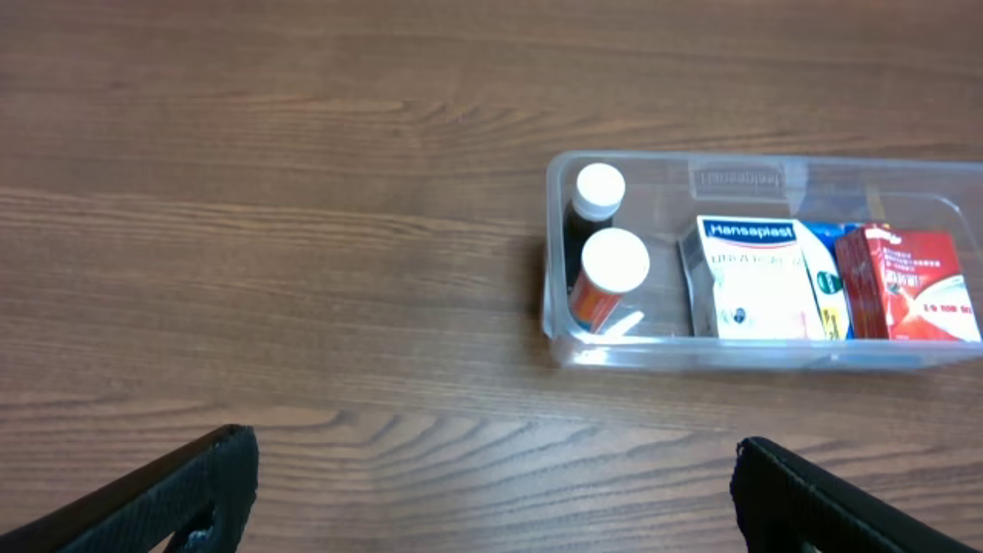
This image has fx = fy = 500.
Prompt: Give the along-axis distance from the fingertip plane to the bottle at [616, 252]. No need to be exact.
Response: Counting only the direction the gripper points, the bottle at [616, 252] is ahead of the jaw tips by 16 cm.

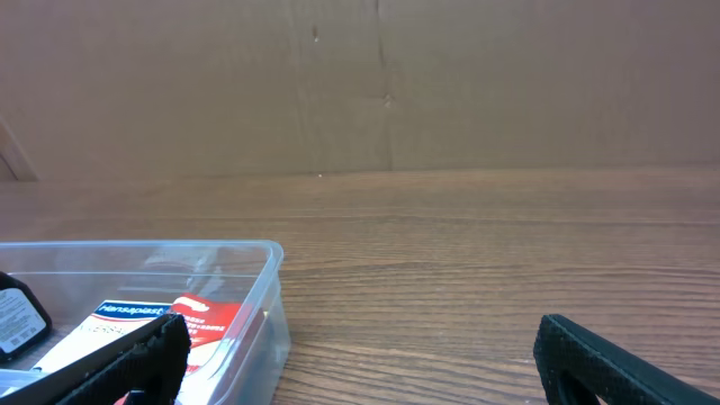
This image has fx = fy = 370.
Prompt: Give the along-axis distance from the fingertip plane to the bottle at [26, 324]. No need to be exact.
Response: Counting only the direction the gripper points, the bottle at [26, 324] is ahead of the jaw tips by 19 cm.

